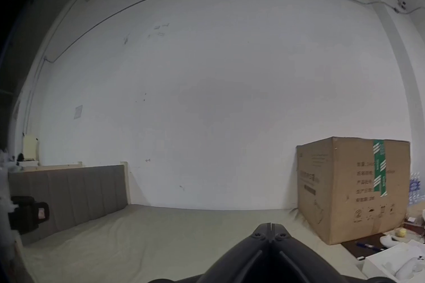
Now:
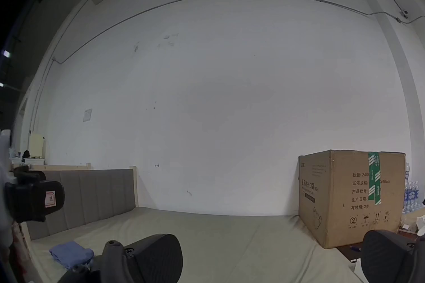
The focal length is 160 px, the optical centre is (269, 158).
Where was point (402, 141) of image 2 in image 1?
[401, 131]
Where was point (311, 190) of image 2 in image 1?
[311, 182]
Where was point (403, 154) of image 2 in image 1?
[408, 143]
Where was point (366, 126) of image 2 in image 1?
[366, 115]
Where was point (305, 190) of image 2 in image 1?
[305, 181]
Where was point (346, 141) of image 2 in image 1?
[346, 131]
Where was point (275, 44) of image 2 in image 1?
[269, 31]
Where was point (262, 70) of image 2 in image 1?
[257, 58]
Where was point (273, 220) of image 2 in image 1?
[271, 214]
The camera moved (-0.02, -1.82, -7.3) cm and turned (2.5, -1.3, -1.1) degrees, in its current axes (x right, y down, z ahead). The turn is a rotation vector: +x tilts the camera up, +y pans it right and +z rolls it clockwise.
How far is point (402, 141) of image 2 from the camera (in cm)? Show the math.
Match in image 1: (401, 131)
Lens distortion: too large to triangulate
Depth: about 144.6 cm
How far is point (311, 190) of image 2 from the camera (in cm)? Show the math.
Match in image 1: (311, 182)
Lens distortion: small
Corrected for the turn = (311, 182) rotated by (-2.5, 1.3, 1.1) degrees = (315, 190)
Parallax in x = 315 - 311 = 4 px, too small to triangulate
Depth: about 96.8 cm
